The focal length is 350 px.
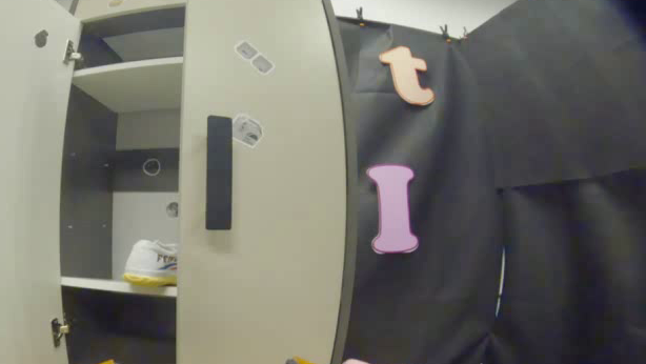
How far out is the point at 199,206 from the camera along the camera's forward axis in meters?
0.386

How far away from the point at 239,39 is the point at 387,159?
0.767 m

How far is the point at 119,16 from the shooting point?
54.8 centimetres

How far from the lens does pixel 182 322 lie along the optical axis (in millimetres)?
351

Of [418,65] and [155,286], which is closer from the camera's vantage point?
[155,286]

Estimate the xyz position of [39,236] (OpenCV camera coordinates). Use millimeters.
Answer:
(-428, 83, 377)

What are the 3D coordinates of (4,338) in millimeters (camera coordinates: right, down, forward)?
(-402, 229, 246)

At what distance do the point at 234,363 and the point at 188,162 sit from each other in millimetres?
310

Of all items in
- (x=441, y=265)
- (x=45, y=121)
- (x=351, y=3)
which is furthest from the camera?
(x=351, y=3)

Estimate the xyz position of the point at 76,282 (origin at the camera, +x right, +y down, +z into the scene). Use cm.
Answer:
(-39.5, 18.2, 41.8)

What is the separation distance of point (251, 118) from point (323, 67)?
187 mm

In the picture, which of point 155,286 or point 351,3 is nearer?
point 155,286

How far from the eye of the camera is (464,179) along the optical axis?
1.176m

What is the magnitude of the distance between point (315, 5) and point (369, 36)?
0.792m

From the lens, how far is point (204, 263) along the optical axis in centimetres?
38.0

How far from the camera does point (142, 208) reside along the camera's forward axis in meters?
0.709

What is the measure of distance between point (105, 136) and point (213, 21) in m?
0.430

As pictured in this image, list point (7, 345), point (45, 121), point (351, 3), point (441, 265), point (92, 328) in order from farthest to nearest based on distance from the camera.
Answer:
point (351, 3)
point (441, 265)
point (92, 328)
point (45, 121)
point (7, 345)

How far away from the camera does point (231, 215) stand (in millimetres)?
412

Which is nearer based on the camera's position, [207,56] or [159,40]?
[207,56]

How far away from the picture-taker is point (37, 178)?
38.5 cm

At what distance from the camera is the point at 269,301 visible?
1.393ft

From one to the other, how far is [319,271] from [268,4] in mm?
512
